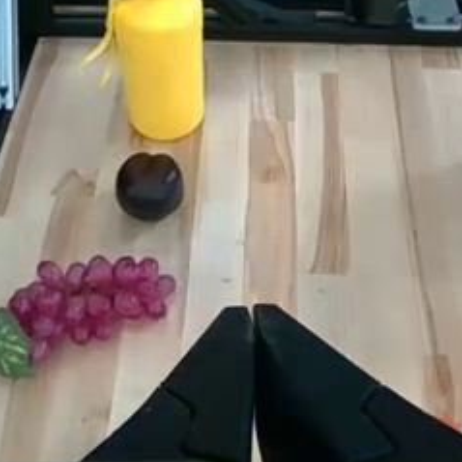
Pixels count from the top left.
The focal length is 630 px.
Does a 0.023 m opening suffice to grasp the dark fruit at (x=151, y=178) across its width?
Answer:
nope
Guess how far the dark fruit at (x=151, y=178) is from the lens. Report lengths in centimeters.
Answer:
50.7 cm
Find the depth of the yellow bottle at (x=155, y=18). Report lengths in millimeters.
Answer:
483 mm
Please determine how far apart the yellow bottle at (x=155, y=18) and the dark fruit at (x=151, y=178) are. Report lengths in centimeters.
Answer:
12.4 cm
